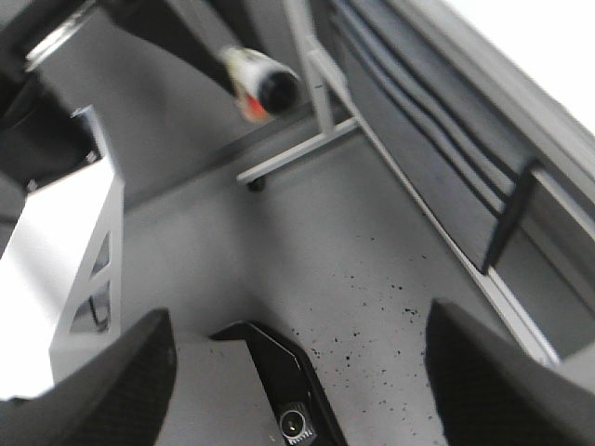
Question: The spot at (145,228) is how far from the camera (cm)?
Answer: 131.0 centimeters

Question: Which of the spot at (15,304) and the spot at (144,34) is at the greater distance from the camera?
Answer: the spot at (15,304)

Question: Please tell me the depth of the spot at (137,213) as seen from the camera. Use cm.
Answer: 133.6 centimeters

